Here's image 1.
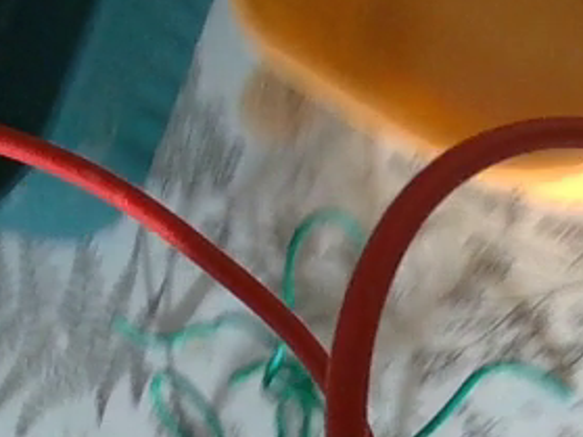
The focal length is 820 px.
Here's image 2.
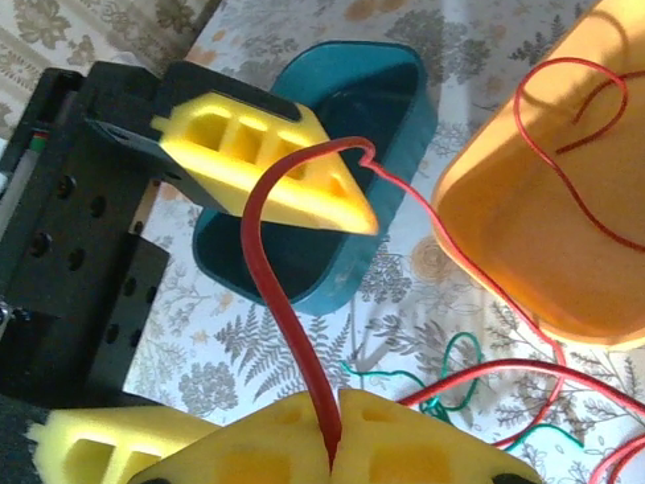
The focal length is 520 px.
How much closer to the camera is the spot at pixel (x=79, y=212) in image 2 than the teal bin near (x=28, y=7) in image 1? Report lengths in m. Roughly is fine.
0.28 m.
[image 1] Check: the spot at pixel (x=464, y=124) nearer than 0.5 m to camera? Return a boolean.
True
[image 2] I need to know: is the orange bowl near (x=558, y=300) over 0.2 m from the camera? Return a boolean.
True
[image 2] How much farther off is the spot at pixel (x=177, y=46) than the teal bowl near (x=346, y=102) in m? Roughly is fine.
Roughly 0.29 m.
